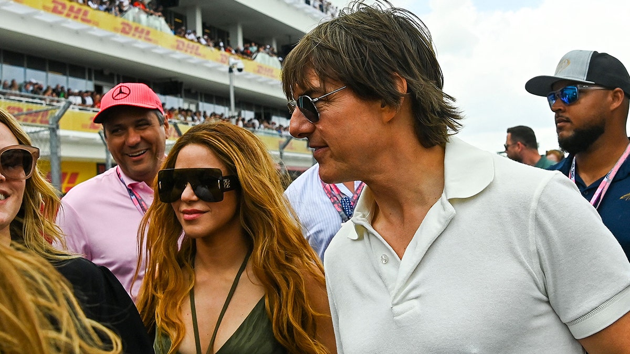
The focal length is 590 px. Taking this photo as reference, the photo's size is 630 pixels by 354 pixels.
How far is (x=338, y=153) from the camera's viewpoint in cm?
191

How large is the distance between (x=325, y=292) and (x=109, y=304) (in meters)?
1.08

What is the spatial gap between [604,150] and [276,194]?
1994mm

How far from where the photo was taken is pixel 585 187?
3469mm

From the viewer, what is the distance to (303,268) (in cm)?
284

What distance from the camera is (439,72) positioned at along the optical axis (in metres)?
2.05

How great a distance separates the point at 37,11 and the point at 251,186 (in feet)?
62.6

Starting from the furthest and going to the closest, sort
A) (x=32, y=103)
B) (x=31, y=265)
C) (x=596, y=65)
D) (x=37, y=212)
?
(x=32, y=103)
(x=596, y=65)
(x=37, y=212)
(x=31, y=265)

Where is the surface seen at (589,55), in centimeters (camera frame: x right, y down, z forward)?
(172, -76, 370)

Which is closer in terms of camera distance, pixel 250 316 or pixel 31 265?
pixel 31 265

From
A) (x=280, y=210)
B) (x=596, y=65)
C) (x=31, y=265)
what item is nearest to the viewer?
(x=31, y=265)

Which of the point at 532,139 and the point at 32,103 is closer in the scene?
the point at 532,139

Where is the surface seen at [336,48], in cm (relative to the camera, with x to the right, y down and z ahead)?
(7, -41, 189)

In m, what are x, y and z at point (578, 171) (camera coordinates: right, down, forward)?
(1.62, -0.03, 3.64)

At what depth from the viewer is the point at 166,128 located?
4219mm

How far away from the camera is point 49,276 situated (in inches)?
41.0

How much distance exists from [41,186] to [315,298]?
51.7 inches

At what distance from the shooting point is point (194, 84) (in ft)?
92.5

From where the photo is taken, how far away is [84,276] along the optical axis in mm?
2119

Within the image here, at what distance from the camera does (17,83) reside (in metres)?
20.2

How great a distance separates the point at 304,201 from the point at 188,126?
1523cm

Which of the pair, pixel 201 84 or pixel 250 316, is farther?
pixel 201 84

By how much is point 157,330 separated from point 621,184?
8.15ft
